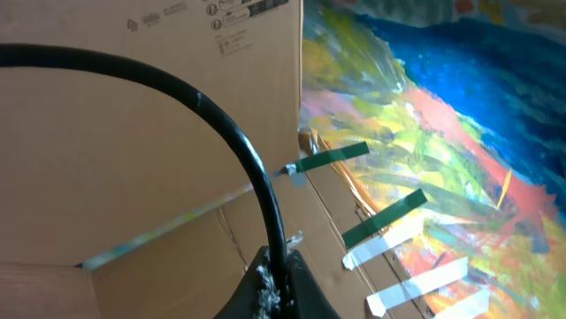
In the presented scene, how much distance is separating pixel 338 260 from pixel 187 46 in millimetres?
762

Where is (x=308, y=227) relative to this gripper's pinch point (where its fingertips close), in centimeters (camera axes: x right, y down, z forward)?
(8.2, 19.0, 86.4)

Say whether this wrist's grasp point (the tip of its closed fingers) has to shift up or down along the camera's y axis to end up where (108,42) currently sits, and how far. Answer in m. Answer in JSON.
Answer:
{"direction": "up", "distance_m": 0.184}

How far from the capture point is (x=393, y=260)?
0.916 meters

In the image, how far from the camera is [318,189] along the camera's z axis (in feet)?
3.352

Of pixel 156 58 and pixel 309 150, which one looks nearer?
pixel 156 58

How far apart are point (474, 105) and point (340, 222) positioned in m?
0.744

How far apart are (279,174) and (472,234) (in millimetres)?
676

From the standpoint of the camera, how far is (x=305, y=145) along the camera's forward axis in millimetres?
1101

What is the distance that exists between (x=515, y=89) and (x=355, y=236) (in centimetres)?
90.9

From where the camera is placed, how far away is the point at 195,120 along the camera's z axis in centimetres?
57.1

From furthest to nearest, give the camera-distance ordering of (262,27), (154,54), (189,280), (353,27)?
(353,27) > (189,280) > (262,27) > (154,54)

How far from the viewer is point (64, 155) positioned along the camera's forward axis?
47.1 cm

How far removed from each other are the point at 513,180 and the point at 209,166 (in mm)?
1039

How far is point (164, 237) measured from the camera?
935mm

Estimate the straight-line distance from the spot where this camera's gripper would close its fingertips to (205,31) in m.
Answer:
0.417

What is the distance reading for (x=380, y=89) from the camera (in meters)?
1.218

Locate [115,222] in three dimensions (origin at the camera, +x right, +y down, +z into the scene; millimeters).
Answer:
(-435, 163, 738)

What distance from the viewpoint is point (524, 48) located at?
1.213 meters

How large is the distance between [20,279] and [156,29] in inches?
26.31

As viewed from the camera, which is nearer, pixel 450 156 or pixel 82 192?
pixel 82 192

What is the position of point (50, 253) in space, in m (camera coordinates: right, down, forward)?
(-0.573, 0.231, 0.700)

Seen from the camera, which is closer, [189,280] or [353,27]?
[189,280]

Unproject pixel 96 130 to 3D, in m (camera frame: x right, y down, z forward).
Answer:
(-0.305, -0.048, 0.465)

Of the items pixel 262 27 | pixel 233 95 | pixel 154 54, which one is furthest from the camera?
pixel 233 95

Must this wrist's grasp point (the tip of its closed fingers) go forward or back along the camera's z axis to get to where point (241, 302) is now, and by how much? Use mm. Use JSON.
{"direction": "back", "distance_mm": 35}

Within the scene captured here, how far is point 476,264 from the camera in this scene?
2.953 ft
